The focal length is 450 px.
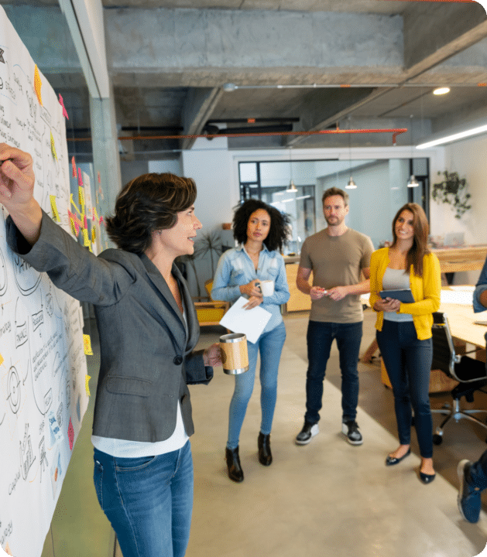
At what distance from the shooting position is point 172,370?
1217 mm

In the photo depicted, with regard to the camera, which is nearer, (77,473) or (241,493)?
(77,473)

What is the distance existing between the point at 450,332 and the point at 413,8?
3.20 metres

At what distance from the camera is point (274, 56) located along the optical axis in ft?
14.1

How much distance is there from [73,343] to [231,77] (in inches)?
153

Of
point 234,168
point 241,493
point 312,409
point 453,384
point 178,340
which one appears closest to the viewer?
point 178,340

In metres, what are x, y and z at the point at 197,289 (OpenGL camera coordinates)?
(-1.03, -0.25, -9.86)

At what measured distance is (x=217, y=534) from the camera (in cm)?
224

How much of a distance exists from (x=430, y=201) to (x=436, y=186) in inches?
16.4

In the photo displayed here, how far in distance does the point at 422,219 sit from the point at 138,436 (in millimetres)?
2187

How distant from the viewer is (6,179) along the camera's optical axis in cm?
70

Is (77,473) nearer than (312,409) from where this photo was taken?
Yes

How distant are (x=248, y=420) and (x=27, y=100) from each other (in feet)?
10.4

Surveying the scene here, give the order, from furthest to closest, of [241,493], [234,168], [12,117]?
[234,168], [241,493], [12,117]

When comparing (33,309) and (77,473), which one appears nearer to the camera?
(33,309)

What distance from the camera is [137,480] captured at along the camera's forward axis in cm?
117

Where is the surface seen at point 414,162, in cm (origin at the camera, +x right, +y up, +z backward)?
(415, 282, -1080)

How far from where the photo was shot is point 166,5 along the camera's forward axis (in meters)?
4.04

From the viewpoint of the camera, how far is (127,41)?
4.03 meters

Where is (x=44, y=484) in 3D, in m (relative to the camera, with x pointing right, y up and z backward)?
(-0.40, -0.41, -0.89)

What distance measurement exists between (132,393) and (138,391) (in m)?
0.01

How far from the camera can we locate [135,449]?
3.81 feet

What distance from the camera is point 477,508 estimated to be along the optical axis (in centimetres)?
220
